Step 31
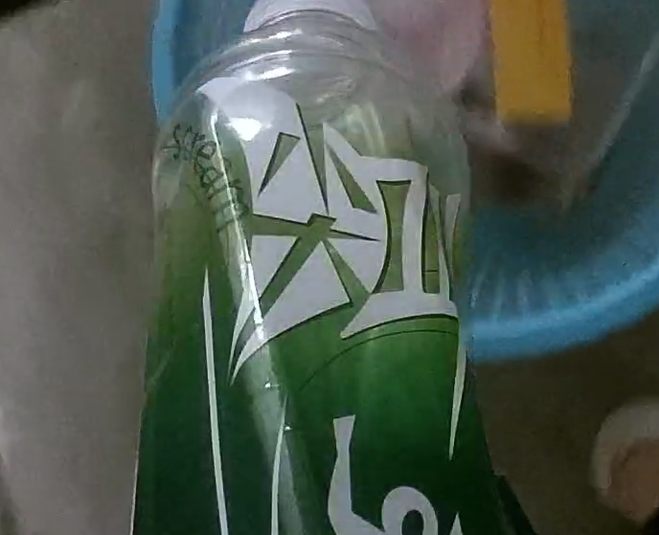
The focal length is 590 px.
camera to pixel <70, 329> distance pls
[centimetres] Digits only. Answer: 49.9
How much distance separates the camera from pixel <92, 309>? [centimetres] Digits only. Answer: 48.7
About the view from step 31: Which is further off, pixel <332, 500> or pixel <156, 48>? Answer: pixel <156, 48>
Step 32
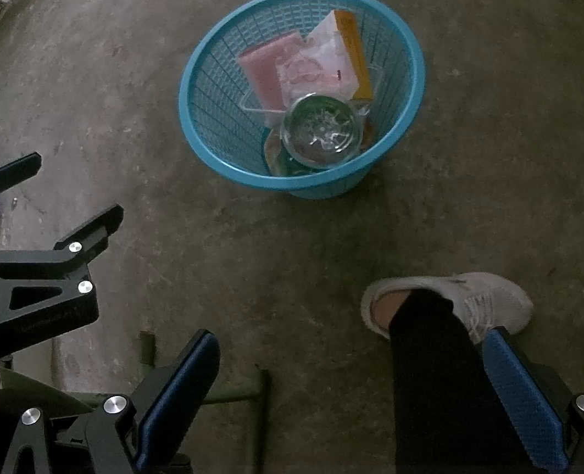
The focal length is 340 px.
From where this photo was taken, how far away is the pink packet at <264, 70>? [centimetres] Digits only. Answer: 37.6
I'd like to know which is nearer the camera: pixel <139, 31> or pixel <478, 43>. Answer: pixel <478, 43>
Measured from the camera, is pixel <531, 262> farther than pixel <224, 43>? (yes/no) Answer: Yes
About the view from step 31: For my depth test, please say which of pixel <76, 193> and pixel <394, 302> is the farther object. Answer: pixel <76, 193>
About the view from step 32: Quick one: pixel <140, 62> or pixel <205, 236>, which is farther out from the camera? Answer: pixel <140, 62>
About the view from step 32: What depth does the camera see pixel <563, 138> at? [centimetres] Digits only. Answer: 43.9
